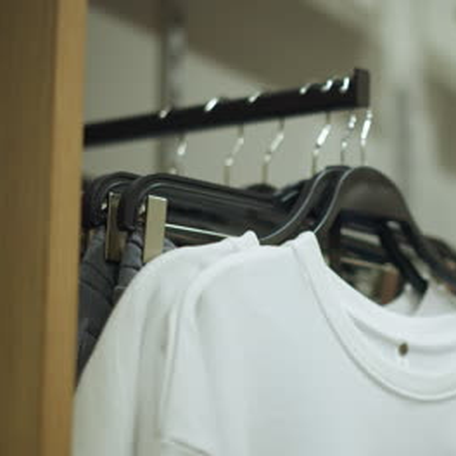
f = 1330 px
the white t-shirt collar at x=403, y=329 camera distance: 1.27 metres.
the metal hook at x=237, y=144 longest visible dimension: 0.10 metres.
